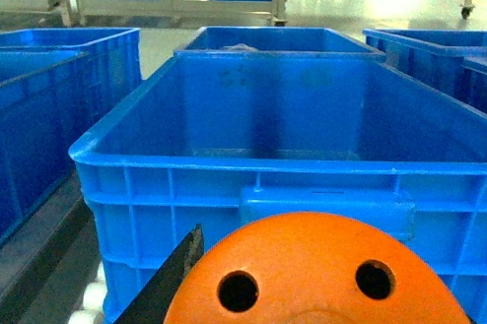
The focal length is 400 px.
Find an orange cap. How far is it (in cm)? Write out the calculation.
Position in the image: (318, 303)
Edges: (174, 296), (453, 296)
Apparent size = 453 - 174 = 279 px
Physical size ≈ 4.8 cm
Distance = focal length · physical size / apparent size = 400 · 4.8 / 279 = 6.9 cm
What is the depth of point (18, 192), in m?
0.45
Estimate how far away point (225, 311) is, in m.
0.07
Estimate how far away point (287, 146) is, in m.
0.67
